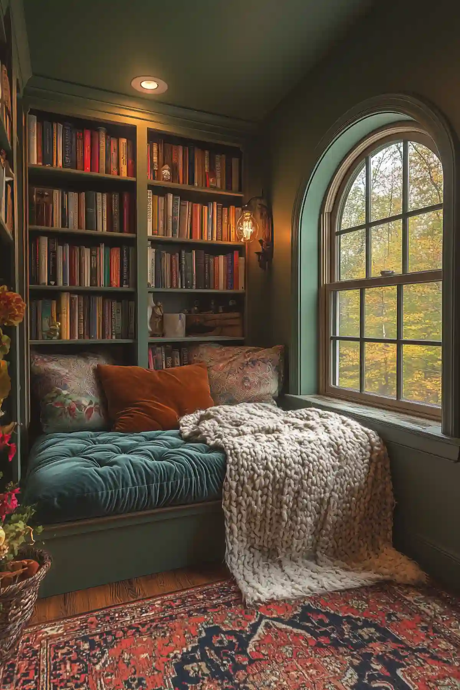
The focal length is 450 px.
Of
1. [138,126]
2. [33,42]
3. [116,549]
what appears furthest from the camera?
[138,126]

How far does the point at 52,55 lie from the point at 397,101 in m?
1.81

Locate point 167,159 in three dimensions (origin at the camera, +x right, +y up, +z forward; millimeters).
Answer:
(-426, 1269, 3070)

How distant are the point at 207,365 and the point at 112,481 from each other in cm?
120

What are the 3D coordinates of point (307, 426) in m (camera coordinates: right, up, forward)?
(0.38, -0.40, 2.19)

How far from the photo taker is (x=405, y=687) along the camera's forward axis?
129cm

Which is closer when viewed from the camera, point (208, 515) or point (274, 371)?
point (208, 515)

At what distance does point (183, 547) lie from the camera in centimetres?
195

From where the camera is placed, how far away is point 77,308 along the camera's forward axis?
2855mm

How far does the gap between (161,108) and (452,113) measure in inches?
72.9

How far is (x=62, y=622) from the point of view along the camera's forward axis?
1.58 metres

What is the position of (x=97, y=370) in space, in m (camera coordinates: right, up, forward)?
(-0.78, -0.15, 2.63)

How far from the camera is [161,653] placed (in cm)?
143

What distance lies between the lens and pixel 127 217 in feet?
9.59

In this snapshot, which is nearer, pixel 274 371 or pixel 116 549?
pixel 116 549

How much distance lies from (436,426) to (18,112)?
278 centimetres

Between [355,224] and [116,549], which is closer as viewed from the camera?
[116,549]

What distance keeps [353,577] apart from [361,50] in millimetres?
2467

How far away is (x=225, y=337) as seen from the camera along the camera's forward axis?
3.21m

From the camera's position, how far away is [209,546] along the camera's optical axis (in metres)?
1.99

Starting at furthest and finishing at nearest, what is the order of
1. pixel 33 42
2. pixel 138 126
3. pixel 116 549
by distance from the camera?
pixel 138 126 → pixel 33 42 → pixel 116 549

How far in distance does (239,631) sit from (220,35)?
2642 mm

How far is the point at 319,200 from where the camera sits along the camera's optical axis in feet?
9.16
